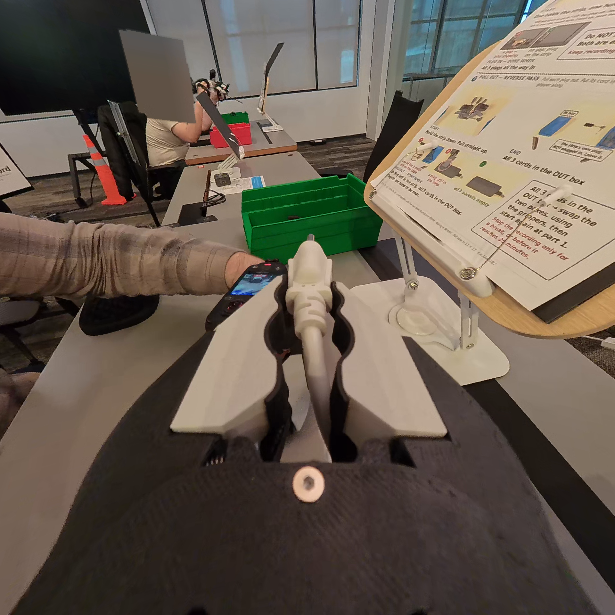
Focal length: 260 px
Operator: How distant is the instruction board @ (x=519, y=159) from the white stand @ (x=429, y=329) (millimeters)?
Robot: 227
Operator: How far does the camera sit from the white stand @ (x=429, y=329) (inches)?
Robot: 15.3
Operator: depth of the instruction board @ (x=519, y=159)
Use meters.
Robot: 0.238
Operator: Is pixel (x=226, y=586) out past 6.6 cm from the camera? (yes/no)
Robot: No.
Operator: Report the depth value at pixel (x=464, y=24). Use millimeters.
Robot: 4234
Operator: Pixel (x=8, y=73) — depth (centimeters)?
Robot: 250.5
